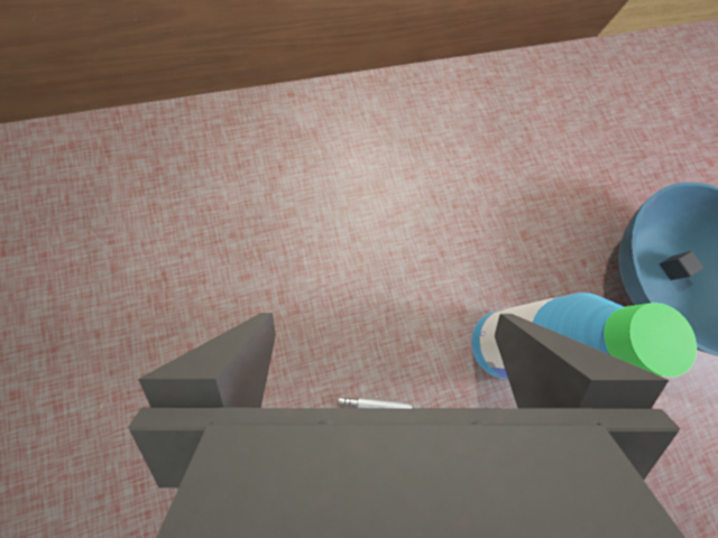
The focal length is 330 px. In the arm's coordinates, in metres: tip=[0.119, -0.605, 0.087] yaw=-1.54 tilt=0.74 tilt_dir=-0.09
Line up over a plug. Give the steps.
Plug: at (374, 402)
Where the gripper would land, going straight down: (353, 337)
Gap right in the picture: about 0.015 m
Gap up in the picture: about -0.045 m
Picture right, in the arm's axes = (cos(yaw), sin(yaw)) = (cos(-1.54), sin(-1.54)) = (0.031, -1.000)
Picture up, in the arm's axes = (-sin(yaw), cos(yaw)) = (1.000, 0.031)
Move = gap right * picture right + gap up * picture up = 0.015 * (0.031, -1.000) + (-0.045) * (1.000, 0.031) = (-0.045, -0.016) m
Target = tip + move = (0.119, -0.605) + (-0.045, -0.016) = (0.074, -0.621) m
Length of the move = sqrt((-0.045)^2 + (-0.016)^2) = 0.048 m
Lined up before moving (within 0.02 m)? 0.048 >= 0.02, so no
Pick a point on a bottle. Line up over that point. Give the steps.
Bottle: at (603, 330)
Where the gripper would land, going straight down: (353, 337)
Gap right in the picture: about 0.105 m
Gap up in the picture: about 0.000 m
Picture right, in the arm's axes = (cos(yaw), sin(yaw)) = (cos(-1.54), sin(-1.54)) = (0.031, -1.000)
Picture up, in the arm's axes = (-sin(yaw), cos(yaw)) = (1.000, 0.031)
Move = gap right * picture right + gap up * picture up = 0.105 * (0.031, -1.000) + 0.000 * (1.000, 0.031) = (0.003, -0.105) m
Target = tip + move = (0.119, -0.605) + (0.003, -0.105) = (0.122, -0.710) m
Length of the move = sqrt(0.003^2 + (-0.105)^2) = 0.105 m
Lined up before moving (within 0.02 m)? 0.105 >= 0.02, so no
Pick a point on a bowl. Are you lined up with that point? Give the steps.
Bowl: at (668, 237)
Where the gripper would land, going straight down: (353, 337)
Gap right in the picture: about 0.280 m
Gap up in the picture: about 0.088 m
Picture right, in the arm's axes = (cos(yaw), sin(yaw)) = (cos(-1.54), sin(-1.54)) = (0.031, -1.000)
Picture up, in the arm's axes = (-sin(yaw), cos(yaw)) = (1.000, 0.031)
Move = gap right * picture right + gap up * picture up = 0.280 * (0.031, -1.000) + 0.088 * (1.000, 0.031) = (0.097, -0.277) m
Target = tip + move = (0.119, -0.605) + (0.097, -0.277) = (0.216, -0.882) m
Length of the move = sqrt(0.097^2 + (-0.277)^2) = 0.293 m
Lined up (within 0.02 m)? 0.293 >= 0.02, so no
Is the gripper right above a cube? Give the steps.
Cube: at (681, 266)
Where the gripper would land, going straight down: (353, 337)
Gap right in the picture: about 0.269 m
Gap up in the picture: about 0.058 m
Picture right, in the arm's axes = (cos(yaw), sin(yaw)) = (cos(-1.54), sin(-1.54)) = (0.031, -1.000)
Picture up, in the arm's axes = (-sin(yaw), cos(yaw)) = (1.000, 0.031)
Move = gap right * picture right + gap up * picture up = 0.269 * (0.031, -1.000) + 0.058 * (1.000, 0.031) = (0.066, -0.267) m
Target = tip + move = (0.119, -0.605) + (0.066, -0.267) = (0.185, -0.872) m
Length of the move = sqrt(0.066^2 + (-0.267)^2) = 0.275 m
Lined up (within 0.02 m)? 0.275 >= 0.02, so no
